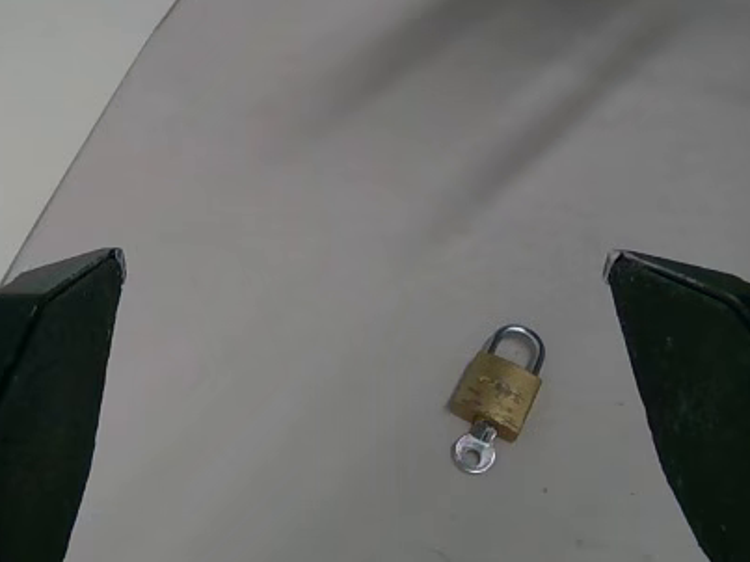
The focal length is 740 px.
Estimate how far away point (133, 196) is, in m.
0.315
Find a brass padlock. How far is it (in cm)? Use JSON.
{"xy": [494, 399], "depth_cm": 23.6}
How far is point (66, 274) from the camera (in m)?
0.084
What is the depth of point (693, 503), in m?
0.082
